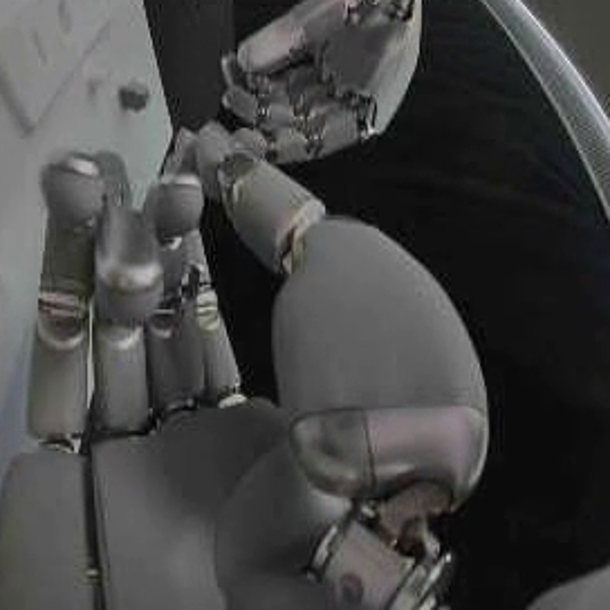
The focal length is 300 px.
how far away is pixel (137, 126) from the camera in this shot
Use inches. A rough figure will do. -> 9 inches, roughly.
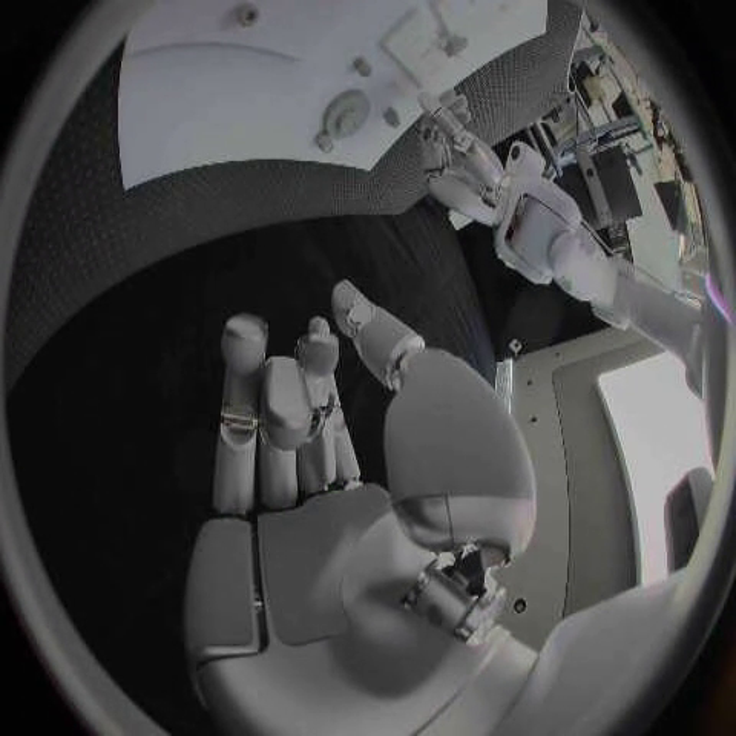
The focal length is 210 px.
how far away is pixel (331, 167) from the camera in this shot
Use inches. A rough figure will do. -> 11 inches, roughly.
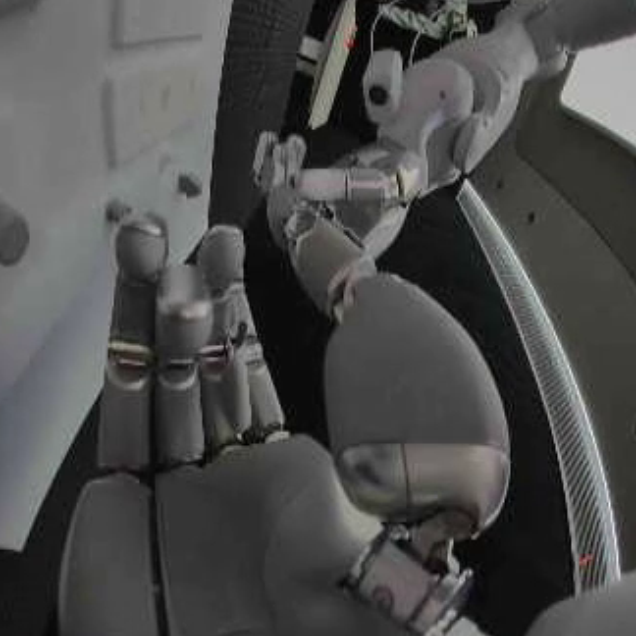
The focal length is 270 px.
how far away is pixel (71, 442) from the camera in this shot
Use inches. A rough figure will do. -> 6 inches, roughly.
